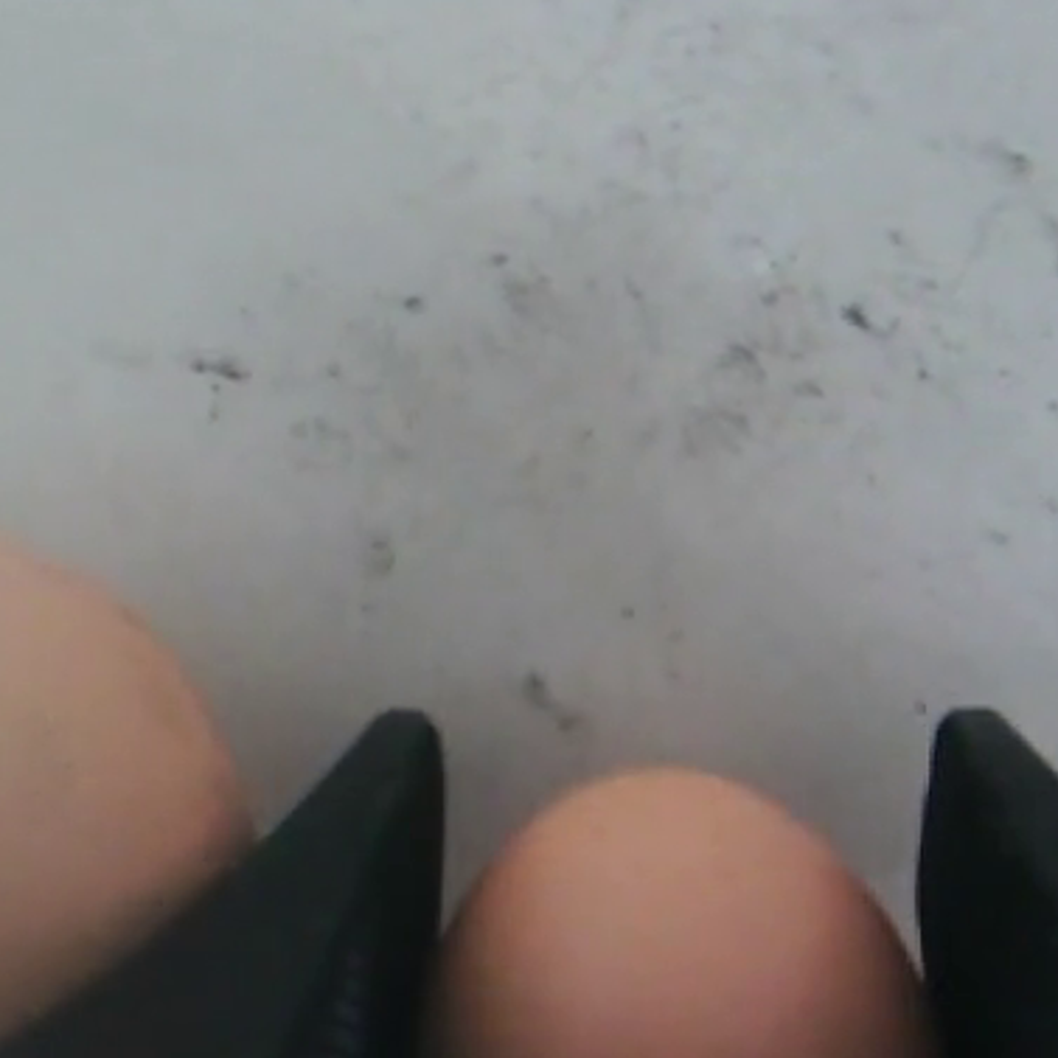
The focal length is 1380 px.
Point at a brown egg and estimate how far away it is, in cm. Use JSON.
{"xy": [674, 994], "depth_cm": 9.2}
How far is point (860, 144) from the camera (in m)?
0.125
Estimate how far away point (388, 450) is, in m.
0.121
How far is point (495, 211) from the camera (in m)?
0.122
